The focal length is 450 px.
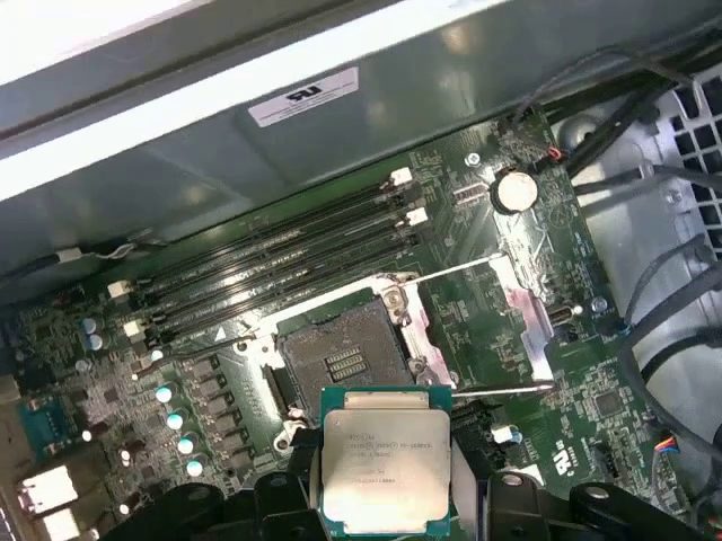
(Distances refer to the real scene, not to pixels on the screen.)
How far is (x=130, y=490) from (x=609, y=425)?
260 millimetres

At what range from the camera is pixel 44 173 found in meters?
0.082

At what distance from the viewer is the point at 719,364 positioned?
252mm

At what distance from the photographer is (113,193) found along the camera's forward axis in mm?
138

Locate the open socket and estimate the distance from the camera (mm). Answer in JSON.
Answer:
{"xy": [344, 361], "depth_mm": 233}

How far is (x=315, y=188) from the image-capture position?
231 millimetres

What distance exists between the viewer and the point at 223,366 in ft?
0.771

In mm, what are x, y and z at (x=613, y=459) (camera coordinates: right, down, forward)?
(133, 97, 233)

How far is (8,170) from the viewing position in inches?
3.23

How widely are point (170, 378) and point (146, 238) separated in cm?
7.5

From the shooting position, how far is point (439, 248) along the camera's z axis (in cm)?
23.4

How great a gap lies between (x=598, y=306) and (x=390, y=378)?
0.381 ft

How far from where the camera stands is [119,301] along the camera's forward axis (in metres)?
0.227

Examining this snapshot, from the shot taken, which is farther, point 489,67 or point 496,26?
point 489,67

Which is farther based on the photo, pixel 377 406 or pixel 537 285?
pixel 537 285

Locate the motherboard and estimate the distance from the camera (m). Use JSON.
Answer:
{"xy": [587, 373], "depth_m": 0.237}

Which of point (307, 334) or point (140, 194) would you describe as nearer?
point (140, 194)

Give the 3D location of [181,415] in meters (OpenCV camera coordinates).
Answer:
(-0.094, 0.073, 0.231)
